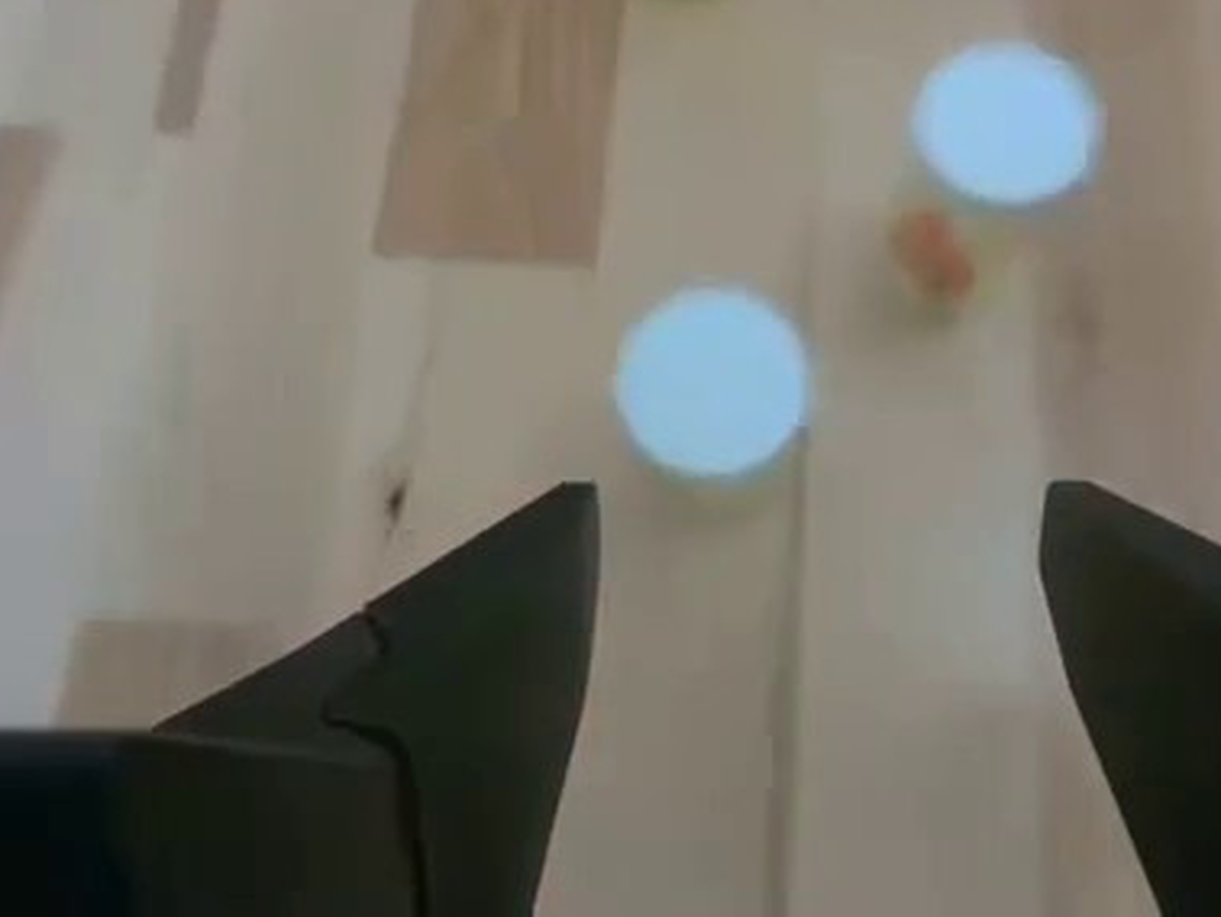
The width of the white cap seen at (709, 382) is 3 cm.
